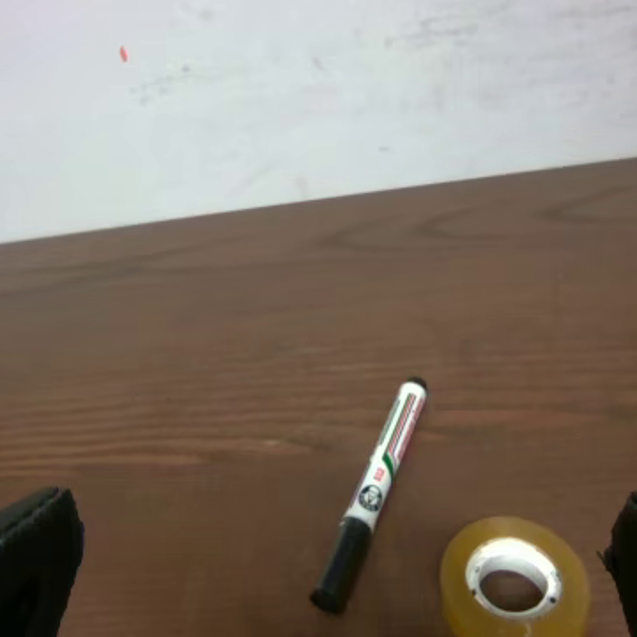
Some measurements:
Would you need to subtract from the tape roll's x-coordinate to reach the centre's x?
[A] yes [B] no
[A] yes
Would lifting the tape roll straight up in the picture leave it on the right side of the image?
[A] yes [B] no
[A] yes
